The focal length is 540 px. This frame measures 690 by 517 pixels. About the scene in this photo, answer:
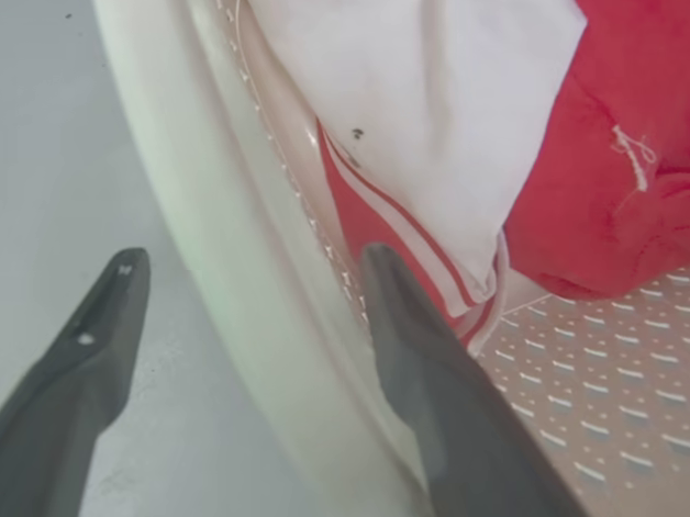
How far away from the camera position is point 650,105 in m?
0.180

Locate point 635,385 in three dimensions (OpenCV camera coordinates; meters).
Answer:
(0.092, 0.041, 0.187)

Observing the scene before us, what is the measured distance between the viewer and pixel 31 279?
8.93 inches

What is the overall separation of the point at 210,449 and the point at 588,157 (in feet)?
0.634

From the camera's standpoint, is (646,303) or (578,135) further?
(646,303)

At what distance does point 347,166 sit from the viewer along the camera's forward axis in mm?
213

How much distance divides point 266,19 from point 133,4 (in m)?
0.138

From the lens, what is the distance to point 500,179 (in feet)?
0.604

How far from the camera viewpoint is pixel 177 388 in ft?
0.780

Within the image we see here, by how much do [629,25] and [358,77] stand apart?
0.281 feet

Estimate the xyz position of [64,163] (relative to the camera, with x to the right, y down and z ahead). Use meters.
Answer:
(-0.123, -0.042, 0.221)

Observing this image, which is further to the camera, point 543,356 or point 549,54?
point 543,356

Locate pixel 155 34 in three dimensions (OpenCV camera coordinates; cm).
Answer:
(-2.4, -2.9, 6.5)

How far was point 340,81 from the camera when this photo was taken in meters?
0.196

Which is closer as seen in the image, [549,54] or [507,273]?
[549,54]

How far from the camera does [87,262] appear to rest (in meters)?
0.229

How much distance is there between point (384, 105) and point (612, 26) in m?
0.074

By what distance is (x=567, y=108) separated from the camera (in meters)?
0.175

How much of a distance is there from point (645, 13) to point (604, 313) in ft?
0.361

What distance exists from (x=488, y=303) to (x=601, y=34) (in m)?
0.098

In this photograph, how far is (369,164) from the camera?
205mm
